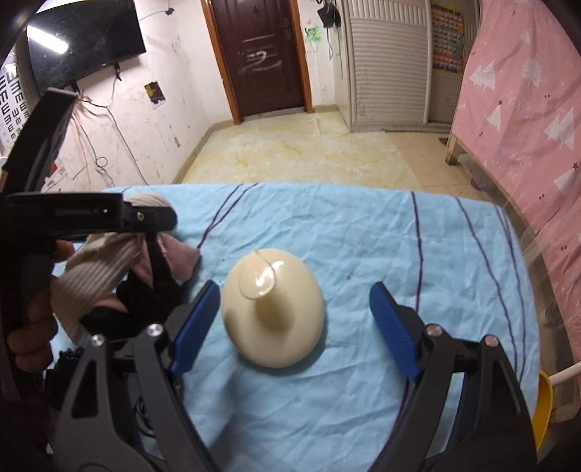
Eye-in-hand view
Operator: Which is the more distant of pixel [157, 267] and pixel [313, 379]? Tell me briefly.
Robot: Of pixel [157, 267] and pixel [313, 379], the one with the larger depth is pixel [157, 267].
Operator: Is it the case that pixel [462, 126] lies farther from the camera than pixel [338, 134]? (yes/no)
Robot: No
Operator: Determine whether pixel [305, 414] or pixel [228, 343] is closer to the camera. Tell me briefly.
Robot: Of pixel [305, 414] and pixel [228, 343], the camera is closer to pixel [305, 414].
Operator: What's the depth of pixel [392, 97] in this frame? Tell me briefly.
Robot: From where the picture was taken, pixel [392, 97] is about 59.9 inches away.
Operator: Can you measure pixel [228, 343] to pixel [392, 97]? Tell me briefly.
Robot: The 3D distance between pixel [228, 343] and pixel [392, 97] comes to 79.9 inches.
